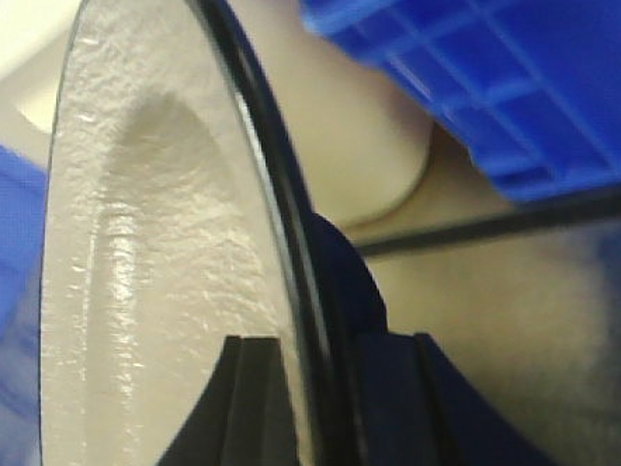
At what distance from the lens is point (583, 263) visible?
1.130 feet

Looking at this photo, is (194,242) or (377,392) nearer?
(377,392)

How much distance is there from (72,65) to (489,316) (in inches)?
9.64

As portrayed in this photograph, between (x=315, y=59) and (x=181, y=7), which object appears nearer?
(x=181, y=7)

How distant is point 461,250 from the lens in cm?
40.4

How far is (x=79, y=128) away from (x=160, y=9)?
3.50 inches

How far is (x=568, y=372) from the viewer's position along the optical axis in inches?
12.67

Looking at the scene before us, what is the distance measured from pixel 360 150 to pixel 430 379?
33.0cm

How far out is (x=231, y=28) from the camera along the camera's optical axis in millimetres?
112

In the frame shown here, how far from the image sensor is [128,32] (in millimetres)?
177

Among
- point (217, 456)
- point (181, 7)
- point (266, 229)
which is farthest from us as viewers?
point (181, 7)

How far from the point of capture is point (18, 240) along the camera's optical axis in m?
0.85

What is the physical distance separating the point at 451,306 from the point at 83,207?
22.1 cm

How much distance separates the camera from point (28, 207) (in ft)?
2.83

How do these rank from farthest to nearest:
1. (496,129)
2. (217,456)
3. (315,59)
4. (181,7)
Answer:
(315,59), (496,129), (181,7), (217,456)

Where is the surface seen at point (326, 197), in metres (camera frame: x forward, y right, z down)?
(0.429, 0.010, -0.022)

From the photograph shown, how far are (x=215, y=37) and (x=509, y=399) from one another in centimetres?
26.9

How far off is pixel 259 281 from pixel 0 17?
0.44 meters

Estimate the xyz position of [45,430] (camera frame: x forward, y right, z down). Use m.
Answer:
(0.254, -0.094, 0.070)

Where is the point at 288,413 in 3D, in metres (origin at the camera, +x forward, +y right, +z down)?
(0.094, -0.003, 0.024)

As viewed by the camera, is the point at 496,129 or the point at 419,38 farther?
the point at 496,129

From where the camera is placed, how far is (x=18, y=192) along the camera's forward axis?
0.85 meters

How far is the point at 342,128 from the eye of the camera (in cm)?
40.6
